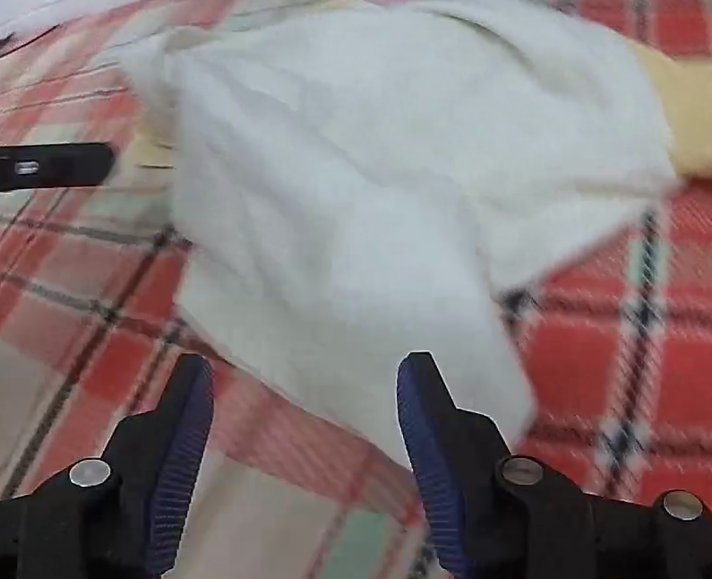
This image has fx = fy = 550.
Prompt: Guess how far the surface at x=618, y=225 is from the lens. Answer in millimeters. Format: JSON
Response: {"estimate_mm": 202}

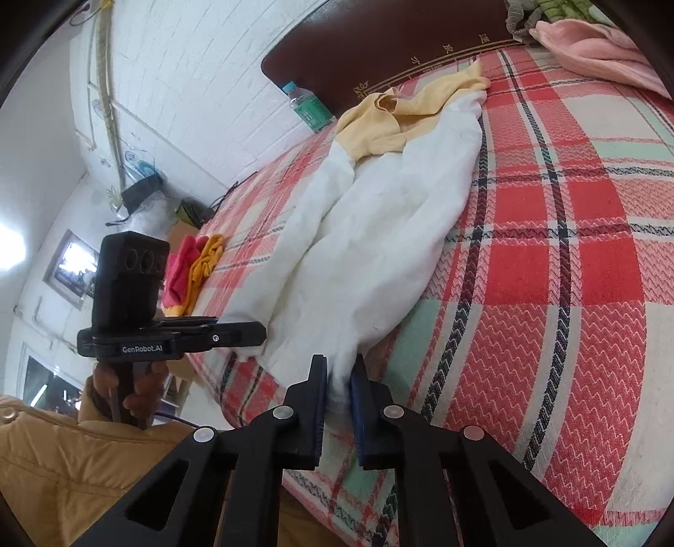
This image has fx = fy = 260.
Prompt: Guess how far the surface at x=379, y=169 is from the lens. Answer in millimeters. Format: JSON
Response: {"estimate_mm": 216}

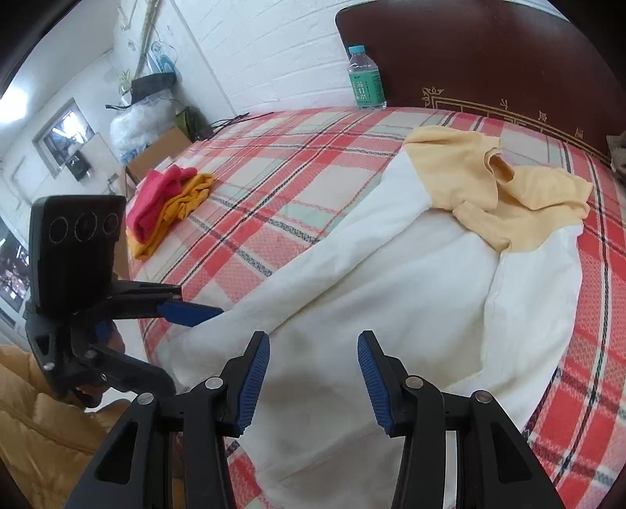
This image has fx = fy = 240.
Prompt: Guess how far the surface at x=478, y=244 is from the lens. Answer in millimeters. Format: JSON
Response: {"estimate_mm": 147}

